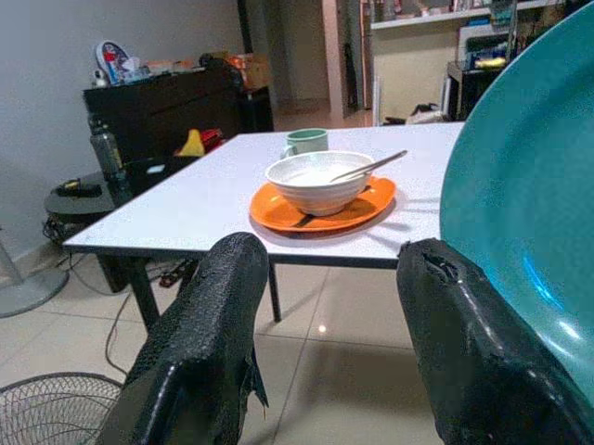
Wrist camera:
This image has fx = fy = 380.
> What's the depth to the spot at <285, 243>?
49.3 centimeters
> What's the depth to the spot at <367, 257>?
44.5 centimeters
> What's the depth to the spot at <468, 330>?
6.4 centimeters
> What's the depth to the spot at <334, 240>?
48.8 centimeters
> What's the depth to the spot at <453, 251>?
8.3 centimeters
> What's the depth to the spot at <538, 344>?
6.1 centimeters
